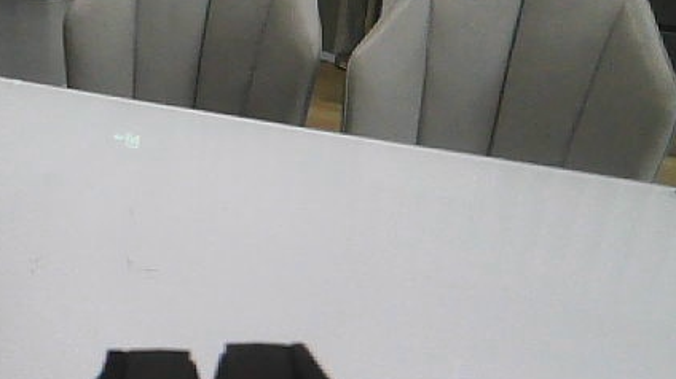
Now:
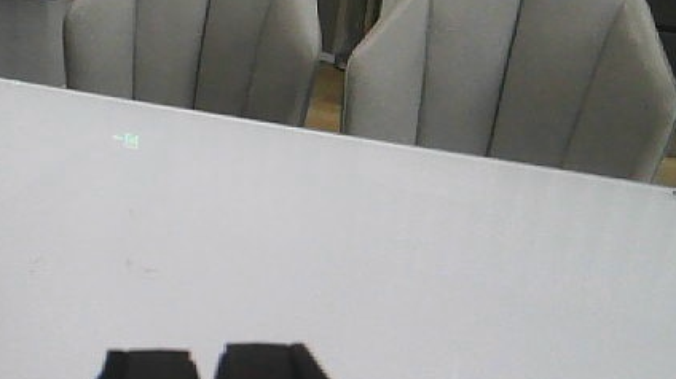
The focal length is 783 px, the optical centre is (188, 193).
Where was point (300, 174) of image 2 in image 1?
[301, 173]
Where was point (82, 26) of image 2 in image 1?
[82, 25]
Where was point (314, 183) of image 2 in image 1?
[315, 183]
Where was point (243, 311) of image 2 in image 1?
[243, 311]
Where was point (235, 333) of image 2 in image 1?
[235, 333]
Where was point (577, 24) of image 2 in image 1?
[579, 23]
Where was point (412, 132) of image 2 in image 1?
[413, 132]
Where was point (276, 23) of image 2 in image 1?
[277, 22]
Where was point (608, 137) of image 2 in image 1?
[609, 136]
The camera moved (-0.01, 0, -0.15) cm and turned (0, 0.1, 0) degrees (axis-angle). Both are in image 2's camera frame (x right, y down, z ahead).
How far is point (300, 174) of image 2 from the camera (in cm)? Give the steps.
Match in image 1: (301, 173)
Lens distortion: small
Without the rotation = (301, 173) rotated by (0, -0.1, 0) degrees = (300, 173)
Shift in y = 173 − 174 = -1 px, too small to triangulate
Depth ≈ 81.8 cm
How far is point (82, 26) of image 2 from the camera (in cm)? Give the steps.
Match in image 1: (82, 25)
Lens distortion: small
Without the rotation = (82, 25) rotated by (0, -0.1, 0) degrees = (81, 25)
Shift in x = 81 − 82 = -1 px, too small to triangulate
Depth ≈ 142.0 cm
